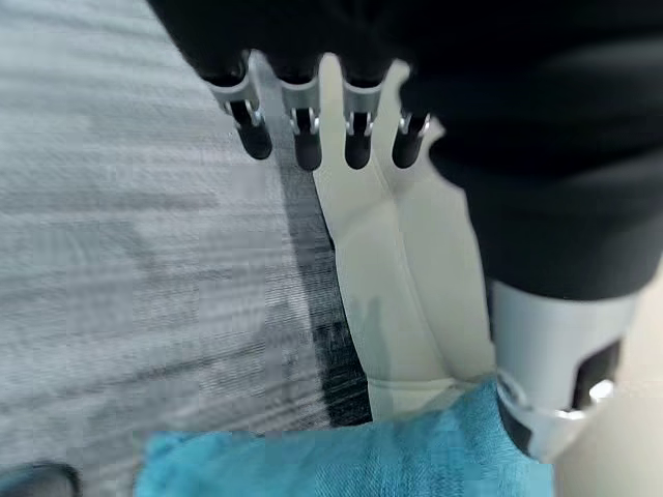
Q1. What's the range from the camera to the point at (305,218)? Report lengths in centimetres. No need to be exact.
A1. 62 centimetres, roughly.

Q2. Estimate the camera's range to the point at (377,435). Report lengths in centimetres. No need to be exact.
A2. It's about 25 centimetres away.

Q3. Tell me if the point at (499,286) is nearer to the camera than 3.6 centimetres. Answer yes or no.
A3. No.

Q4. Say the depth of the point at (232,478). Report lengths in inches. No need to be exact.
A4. Its depth is about 11 inches.

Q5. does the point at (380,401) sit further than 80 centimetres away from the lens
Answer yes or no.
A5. No.

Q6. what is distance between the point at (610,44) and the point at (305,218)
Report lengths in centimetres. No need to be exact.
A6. About 59 centimetres, straight-line.

